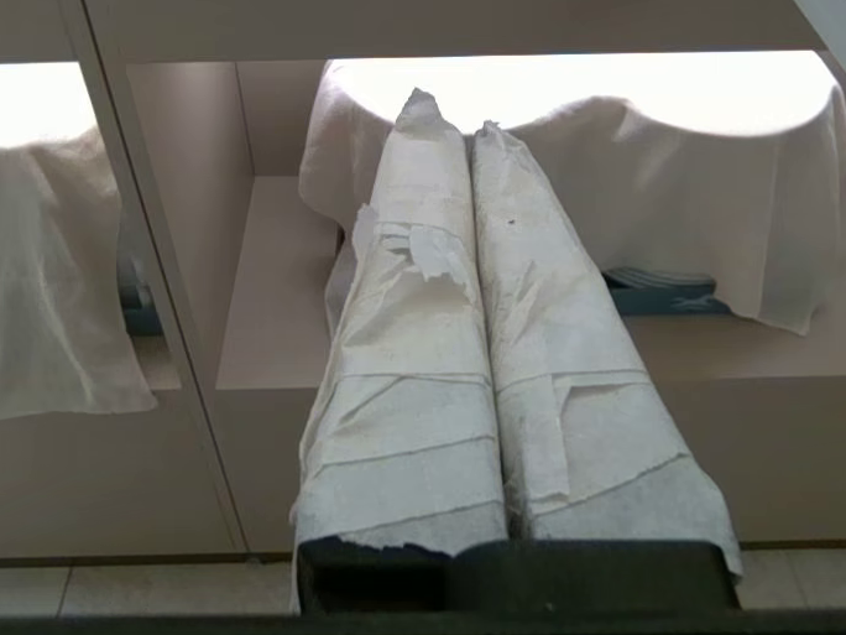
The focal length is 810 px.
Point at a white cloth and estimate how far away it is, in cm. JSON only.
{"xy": [693, 145], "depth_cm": 74.0}
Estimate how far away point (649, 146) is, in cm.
75.0
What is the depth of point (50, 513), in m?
0.991
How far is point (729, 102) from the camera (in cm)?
75.4
